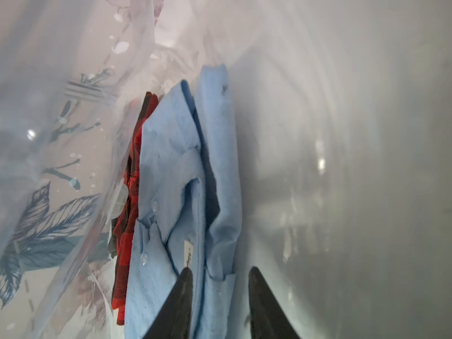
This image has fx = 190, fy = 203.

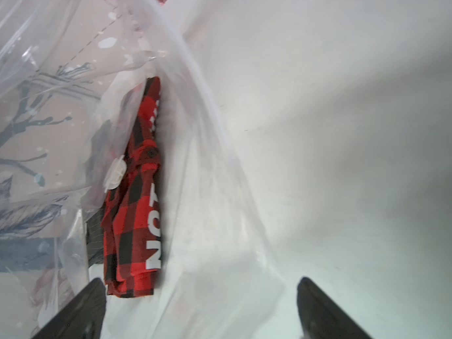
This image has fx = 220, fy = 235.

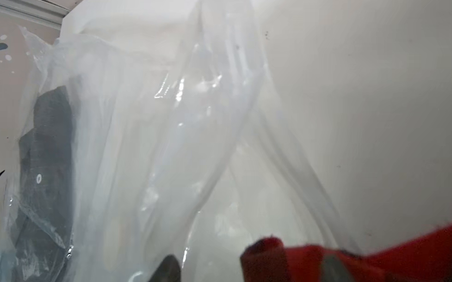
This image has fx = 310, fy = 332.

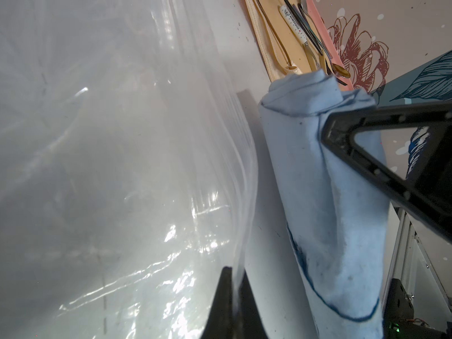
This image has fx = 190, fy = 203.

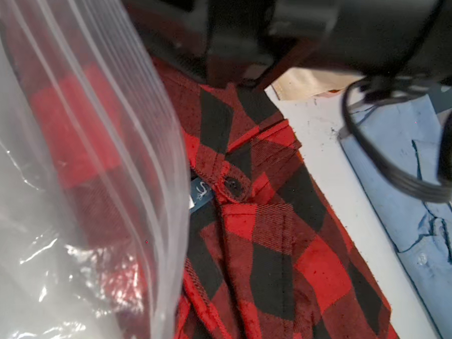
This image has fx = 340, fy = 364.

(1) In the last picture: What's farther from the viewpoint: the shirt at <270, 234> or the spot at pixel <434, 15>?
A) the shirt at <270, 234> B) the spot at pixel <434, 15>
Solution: A
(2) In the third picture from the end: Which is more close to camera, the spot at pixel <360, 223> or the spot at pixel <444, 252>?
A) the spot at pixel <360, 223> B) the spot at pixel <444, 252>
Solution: B
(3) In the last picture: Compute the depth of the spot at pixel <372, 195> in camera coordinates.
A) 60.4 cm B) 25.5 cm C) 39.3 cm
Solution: C
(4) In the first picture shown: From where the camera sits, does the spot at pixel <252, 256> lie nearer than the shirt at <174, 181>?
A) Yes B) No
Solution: A
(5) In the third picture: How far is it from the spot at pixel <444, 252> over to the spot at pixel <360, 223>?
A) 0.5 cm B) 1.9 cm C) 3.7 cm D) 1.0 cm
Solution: C
